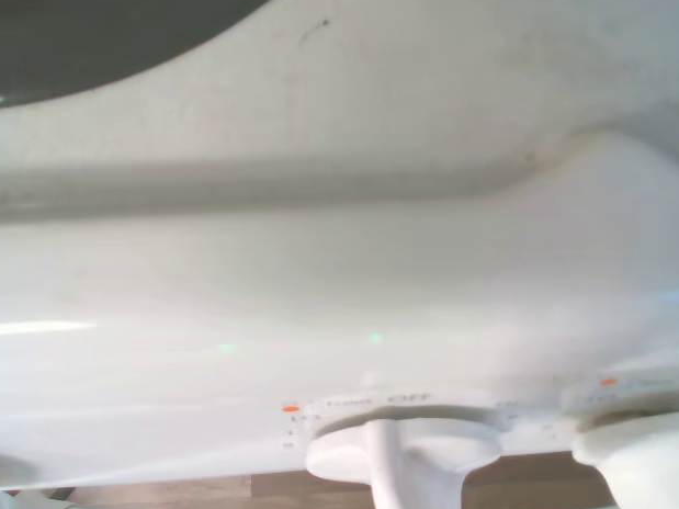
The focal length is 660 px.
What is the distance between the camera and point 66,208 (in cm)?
11.9

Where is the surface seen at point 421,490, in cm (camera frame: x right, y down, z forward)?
(1.9, 5.5, 15.4)

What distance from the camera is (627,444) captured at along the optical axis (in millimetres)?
159

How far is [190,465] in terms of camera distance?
0.19 meters

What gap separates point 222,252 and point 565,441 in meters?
0.13

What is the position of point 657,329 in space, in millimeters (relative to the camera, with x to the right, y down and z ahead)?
(59, 14, 122)

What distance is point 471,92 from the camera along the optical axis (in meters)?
0.12

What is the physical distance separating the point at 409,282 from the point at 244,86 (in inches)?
1.89

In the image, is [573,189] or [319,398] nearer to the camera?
[573,189]

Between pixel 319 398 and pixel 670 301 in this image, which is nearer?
pixel 670 301

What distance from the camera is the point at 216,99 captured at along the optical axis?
123 millimetres

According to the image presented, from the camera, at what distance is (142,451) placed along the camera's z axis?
6.68 inches

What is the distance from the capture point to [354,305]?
4.51 inches

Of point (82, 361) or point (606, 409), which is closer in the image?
point (82, 361)

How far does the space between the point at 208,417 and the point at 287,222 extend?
57 millimetres

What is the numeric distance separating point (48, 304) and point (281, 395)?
0.05 meters

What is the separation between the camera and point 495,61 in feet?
0.41

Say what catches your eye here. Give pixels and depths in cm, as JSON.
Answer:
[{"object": "blurred white knob", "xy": [406, 459], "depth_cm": 14.9}]
